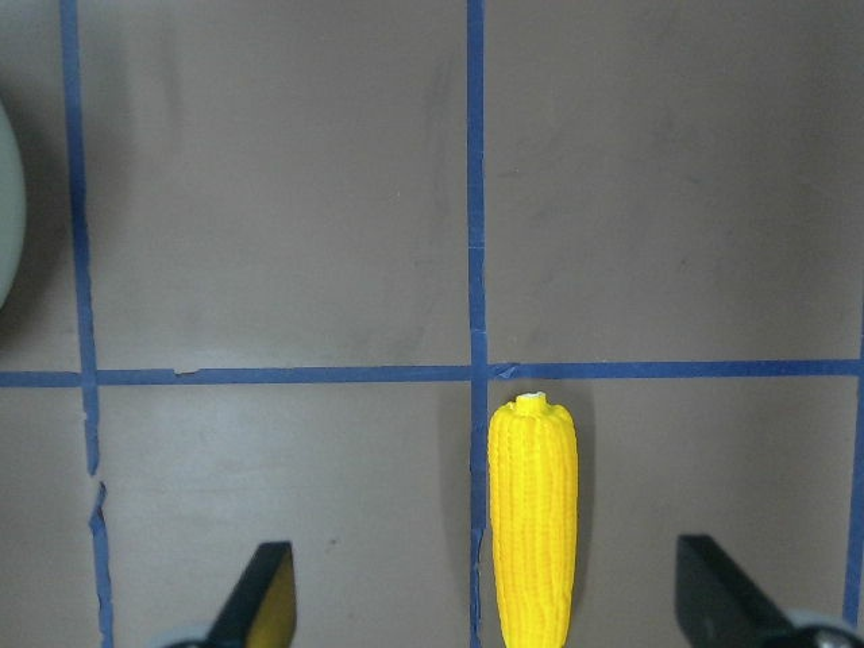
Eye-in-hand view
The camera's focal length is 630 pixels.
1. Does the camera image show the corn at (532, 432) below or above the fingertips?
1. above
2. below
1.
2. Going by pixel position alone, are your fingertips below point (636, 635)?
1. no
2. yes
1.
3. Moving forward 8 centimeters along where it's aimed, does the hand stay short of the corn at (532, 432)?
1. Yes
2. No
1.
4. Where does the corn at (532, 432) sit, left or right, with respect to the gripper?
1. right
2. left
1.
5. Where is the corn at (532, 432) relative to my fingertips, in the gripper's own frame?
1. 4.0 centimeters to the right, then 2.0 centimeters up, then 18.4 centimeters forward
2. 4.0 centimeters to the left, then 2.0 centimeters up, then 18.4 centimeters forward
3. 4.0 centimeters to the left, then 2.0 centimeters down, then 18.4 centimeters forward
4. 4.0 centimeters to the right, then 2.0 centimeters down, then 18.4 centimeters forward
4.
